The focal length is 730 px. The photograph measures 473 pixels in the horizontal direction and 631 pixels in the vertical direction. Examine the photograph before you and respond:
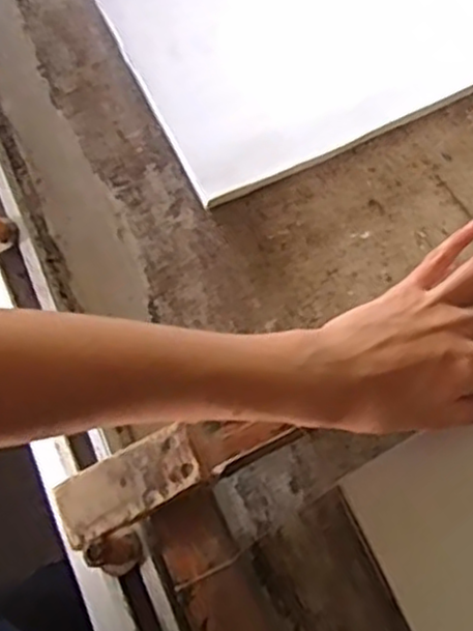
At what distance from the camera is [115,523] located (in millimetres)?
380

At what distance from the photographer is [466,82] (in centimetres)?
48.1

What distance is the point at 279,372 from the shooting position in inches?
13.97

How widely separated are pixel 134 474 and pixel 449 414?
16.2cm

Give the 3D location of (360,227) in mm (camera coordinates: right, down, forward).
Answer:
(83, -60, 472)

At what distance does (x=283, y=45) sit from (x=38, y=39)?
0.180 meters

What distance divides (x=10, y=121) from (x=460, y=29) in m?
0.332

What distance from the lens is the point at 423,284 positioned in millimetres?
393

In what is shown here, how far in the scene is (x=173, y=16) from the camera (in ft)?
1.698

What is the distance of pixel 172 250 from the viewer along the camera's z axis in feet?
1.582

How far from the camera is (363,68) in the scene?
19.64 inches

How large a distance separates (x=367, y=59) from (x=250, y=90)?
0.090 meters

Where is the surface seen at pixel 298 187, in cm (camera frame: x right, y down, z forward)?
(4.3, -8.8, 48.0)

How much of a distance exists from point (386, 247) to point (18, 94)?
28.6 cm

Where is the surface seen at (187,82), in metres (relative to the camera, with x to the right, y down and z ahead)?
(-0.033, -0.165, 0.502)

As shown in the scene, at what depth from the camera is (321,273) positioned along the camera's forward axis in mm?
467

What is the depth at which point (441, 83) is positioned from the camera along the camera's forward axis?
48.3 cm
